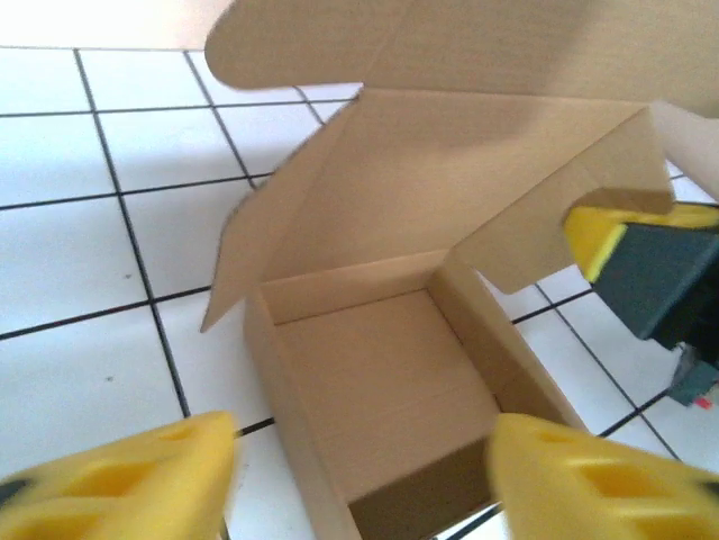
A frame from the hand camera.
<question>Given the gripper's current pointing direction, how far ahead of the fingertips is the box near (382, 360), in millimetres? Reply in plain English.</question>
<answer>The box near (382, 360) is 172 mm ahead.</answer>
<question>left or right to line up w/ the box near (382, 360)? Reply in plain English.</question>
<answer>It's right for the box near (382, 360).</answer>
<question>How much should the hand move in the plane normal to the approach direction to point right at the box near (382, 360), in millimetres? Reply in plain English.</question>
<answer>You'd move 14 mm right and 112 mm down.</answer>
